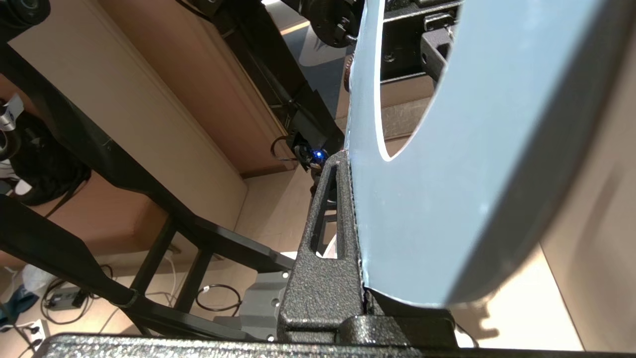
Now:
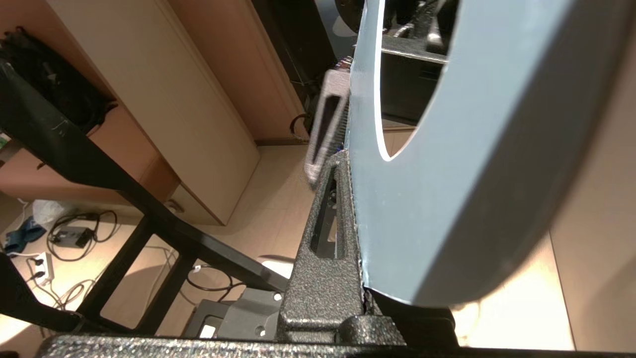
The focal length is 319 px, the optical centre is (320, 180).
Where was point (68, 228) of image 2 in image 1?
[62, 291]
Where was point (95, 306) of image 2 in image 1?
[141, 285]
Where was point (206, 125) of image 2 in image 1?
[192, 165]
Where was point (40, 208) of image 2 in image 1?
[31, 274]
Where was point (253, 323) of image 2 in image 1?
[268, 297]
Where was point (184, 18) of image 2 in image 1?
[160, 69]
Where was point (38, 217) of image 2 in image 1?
[29, 284]
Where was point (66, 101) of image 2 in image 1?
[52, 162]
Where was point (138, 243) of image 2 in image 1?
[166, 240]
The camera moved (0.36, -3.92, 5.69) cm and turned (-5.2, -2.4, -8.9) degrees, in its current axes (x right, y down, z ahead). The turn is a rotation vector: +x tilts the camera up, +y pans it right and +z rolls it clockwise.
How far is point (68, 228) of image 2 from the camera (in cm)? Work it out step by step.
Match in image 1: (62, 291)
Lens distortion: small
With the camera's turn undone = (62, 291) rotated by (5.2, 2.4, 8.9) degrees = (77, 219)
Disparity in x = 77 − 68 = 9 px, too small to triangulate
Depth by eye ≈ 159.5 cm
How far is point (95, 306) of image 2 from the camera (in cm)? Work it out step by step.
Match in image 1: (141, 285)
Lens distortion: small
With the camera's turn undone = (141, 285) rotated by (5.2, 2.4, 8.9) degrees = (150, 226)
Disparity in y = 226 − 306 = -80 px
Pixels from centre = 226 − 180 = 46 px
Depth = (focal length × move down − pixels from centre × move ahead) / disparity = (319 × (-3.92) − 46 × 5.69) / (-80) = (-1250.48 − 261.74) / (-80) = -1512.22 / (-80) = 18.9 cm
